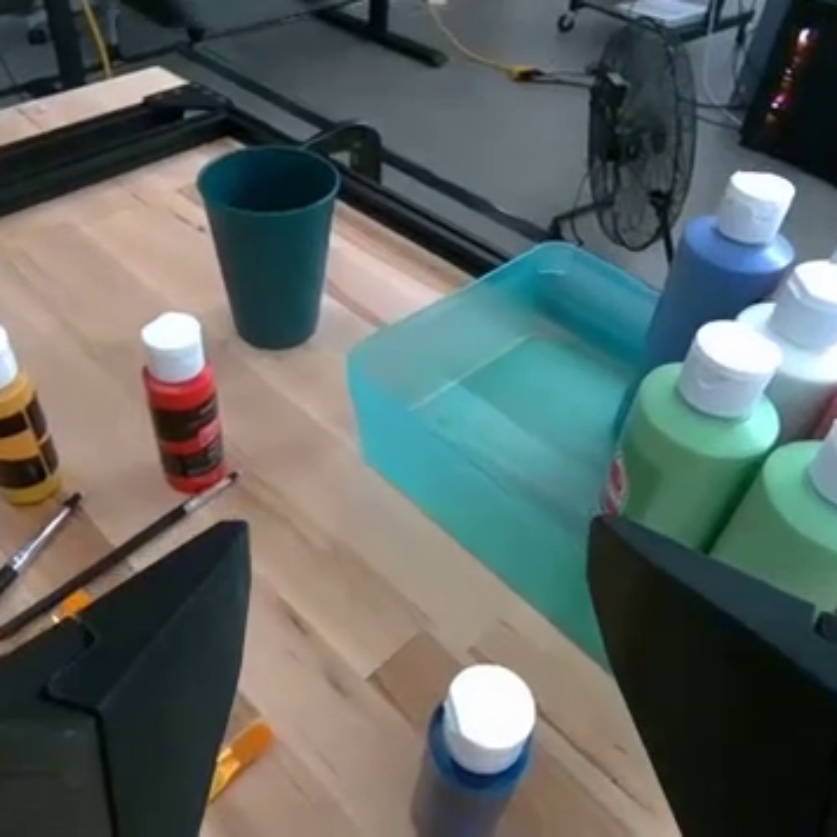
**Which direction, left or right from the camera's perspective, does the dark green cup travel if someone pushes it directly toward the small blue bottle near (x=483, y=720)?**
right

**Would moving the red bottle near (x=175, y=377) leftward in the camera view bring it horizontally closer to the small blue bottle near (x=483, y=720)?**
no

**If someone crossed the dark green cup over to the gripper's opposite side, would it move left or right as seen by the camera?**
right

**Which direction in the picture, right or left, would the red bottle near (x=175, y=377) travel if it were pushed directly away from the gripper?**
left

